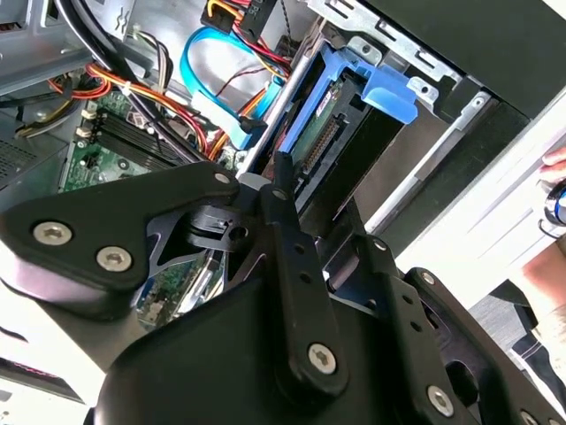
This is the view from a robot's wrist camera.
1. quick q: point (x=270, y=117) under 26 centimeters from the cam? Answer yes or no.
yes
2. Guess how far point (x=83, y=331) is from the lens.
6.3 centimeters
3. I'm trying to tell which is farther from the camera, point (x=559, y=282) or point (x=321, y=251).
point (x=559, y=282)
4. Check: point (x=470, y=43) nearer than 30 centimeters to camera? Answer yes or no.
yes
5. Say the depth of point (x=455, y=25).
14.2 centimeters
6. Is the gap between the camera and point (x=471, y=89) smaller than 30 centimeters? Answer yes or no.
yes
